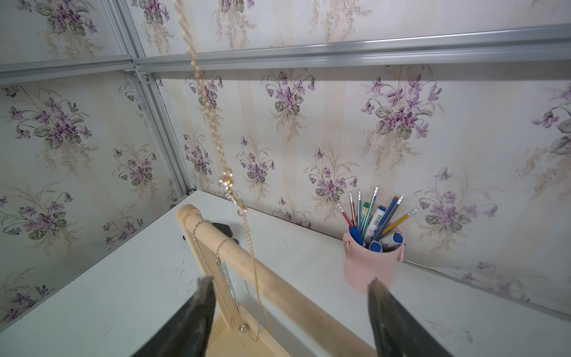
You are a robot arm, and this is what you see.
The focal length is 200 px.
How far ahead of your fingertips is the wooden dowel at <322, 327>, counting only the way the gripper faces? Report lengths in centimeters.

1.3

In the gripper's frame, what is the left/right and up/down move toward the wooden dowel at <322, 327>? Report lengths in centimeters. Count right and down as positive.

[2.2, 5.1]

